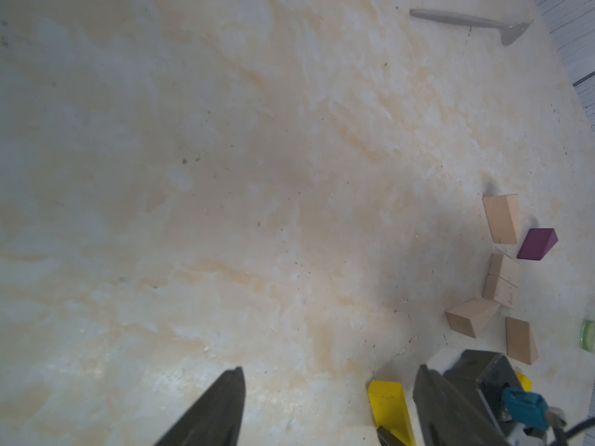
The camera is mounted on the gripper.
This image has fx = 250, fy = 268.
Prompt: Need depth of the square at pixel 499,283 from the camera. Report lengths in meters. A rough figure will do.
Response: The square at pixel 499,283 sits about 0.29 m away.

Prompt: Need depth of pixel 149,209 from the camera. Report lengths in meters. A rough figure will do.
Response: Pixel 149,209 sits about 0.16 m away.

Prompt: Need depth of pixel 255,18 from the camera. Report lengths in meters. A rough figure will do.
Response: Pixel 255,18 sits about 0.19 m away.

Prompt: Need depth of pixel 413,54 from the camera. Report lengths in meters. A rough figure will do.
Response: Pixel 413,54 sits about 0.25 m away.

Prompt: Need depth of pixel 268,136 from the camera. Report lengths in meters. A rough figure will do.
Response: Pixel 268,136 sits about 0.19 m away.

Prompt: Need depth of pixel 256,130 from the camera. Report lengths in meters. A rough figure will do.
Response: Pixel 256,130 sits about 0.19 m away.

